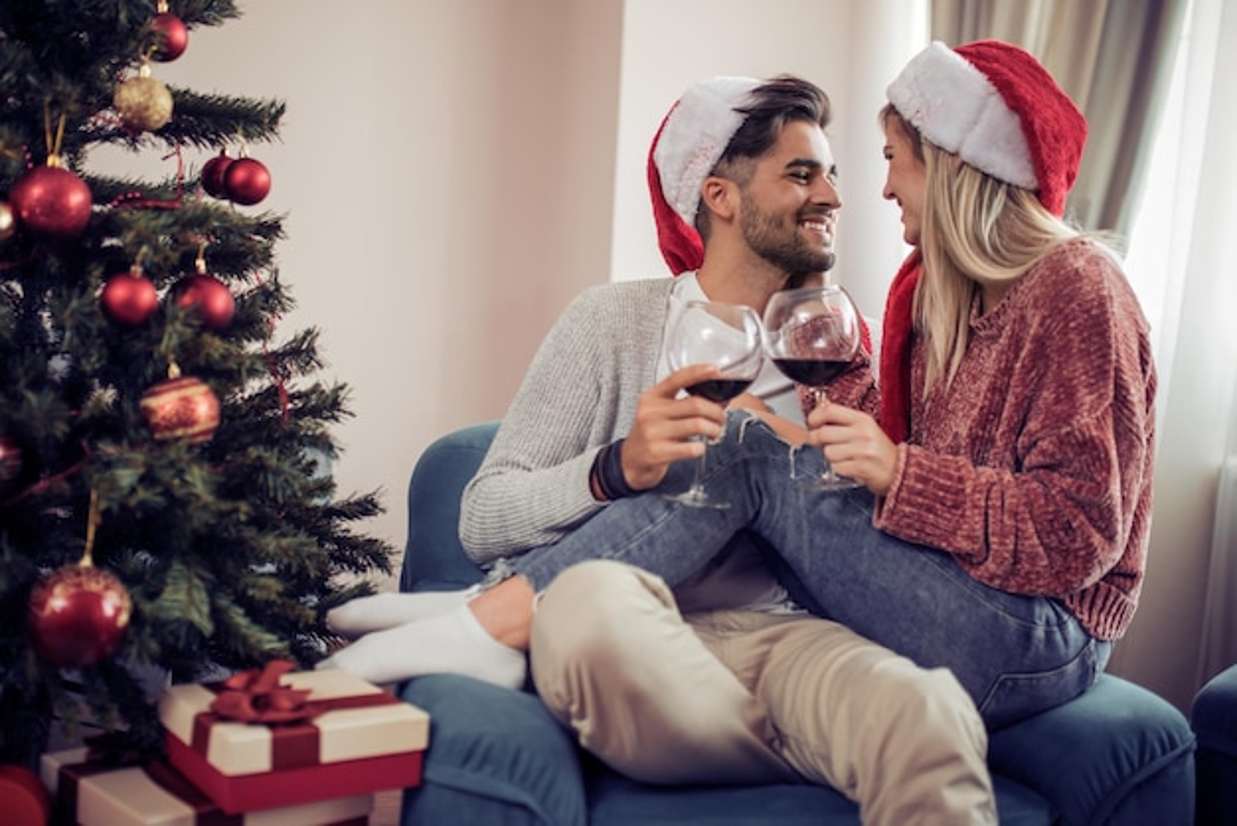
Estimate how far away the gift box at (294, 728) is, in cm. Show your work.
Opposite edges: (166, 752), (426, 714)
Real span ≈ 27.1 cm
Span in pixels = √((426 - 166)² + (752 - 714)²) = 263 px
Focal length ≈ 1260 px
Distance = focal length · real span / span in pixels = 1260 · 27.1 / 263 = 129.8 cm
